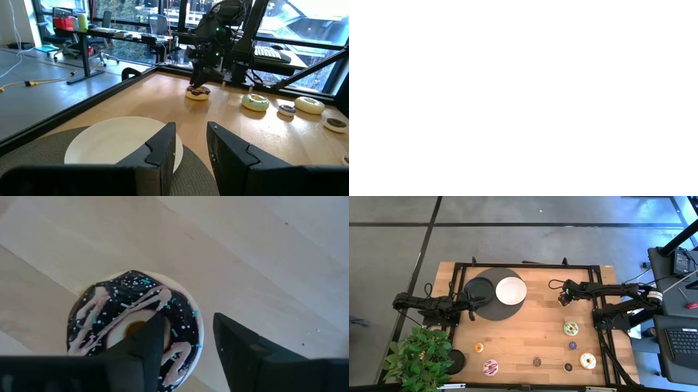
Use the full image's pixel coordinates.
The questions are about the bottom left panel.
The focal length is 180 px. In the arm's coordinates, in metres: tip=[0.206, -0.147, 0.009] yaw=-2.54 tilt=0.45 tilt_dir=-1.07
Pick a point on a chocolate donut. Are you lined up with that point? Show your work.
Chocolate donut: pixel (180, 332)
Where the gripper would land: (192, 324)
Offset right in the picture ≈ -0.009 m
Offset up in the picture ≈ -0.004 m
Picture right, in the arm's axes = (cos(yaw), sin(yaw)) = (cos(-2.54), sin(-2.54)) = (-0.824, -0.566)
Picture up, in the arm's axes = (-sin(yaw), cos(yaw)) = (0.566, -0.824)
Move = offset right × picture right + offset up × picture up = -0.009 × (-0.824, -0.566) + (-0.004) × (0.566, -0.824) = (0.005, 0.008) m
Target = tip + move = (0.206, -0.147) + (0.005, 0.008) = (0.211, -0.139) m
Length of the move = √(0.005² + 0.008²) = 0.009 m
Lined up (within 0.02 m)? 0.009 < 0.02, so yes
